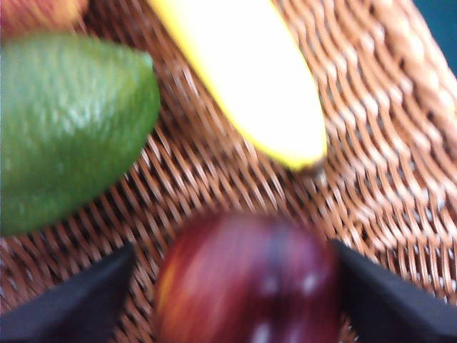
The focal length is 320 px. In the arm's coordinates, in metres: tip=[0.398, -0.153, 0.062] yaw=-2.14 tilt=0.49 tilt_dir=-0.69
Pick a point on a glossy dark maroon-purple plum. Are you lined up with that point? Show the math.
Glossy dark maroon-purple plum: pixel (245, 282)
Going straight down, the gripper lands at: (236, 249)
Error right in the image ≈ 0.000 m
Error up in the image ≈ -0.004 m
Image right, in the arm's axes = (cos(yaw), sin(yaw)) = (cos(-2.14), sin(-2.14)) = (-0.539, -0.842)
Image up, in the arm's axes = (-sin(yaw), cos(yaw)) = (0.842, -0.539)
Move = error right * image right + error up * image up = 0.000 * (-0.539, -0.842) + (-0.004) * (0.842, -0.539) = (-0.003, 0.002) m
Target = tip + move = (0.398, -0.153) + (-0.003, 0.002) = (0.395, -0.151) m
Length of the move = sqrt((-0.003)^2 + 0.002^2) = 0.004 m
Lined up (within 0.02 m)? 0.004 < 0.02, so yes
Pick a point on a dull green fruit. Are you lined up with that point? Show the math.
Dull green fruit: pixel (67, 128)
Going straight down, the gripper lands at: (236, 249)
Error right in the image ≈ -0.051 m
Error up in the image ≈ 0.040 m
Image right, in the arm's axes = (cos(yaw), sin(yaw)) = (cos(-2.14), sin(-2.14)) = (-0.539, -0.842)
Image up, in the arm's axes = (-sin(yaw), cos(yaw)) = (0.842, -0.539)
Move = error right * image right + error up * image up = -0.051 * (-0.539, -0.842) + 0.040 * (0.842, -0.539) = (0.061, 0.021) m
Target = tip + move = (0.398, -0.153) + (0.061, 0.021) = (0.459, -0.132) m
Length of the move = sqrt(0.061^2 + 0.021^2) = 0.065 m
Lined up (within 0.02 m)? 0.065 >= 0.02, so no
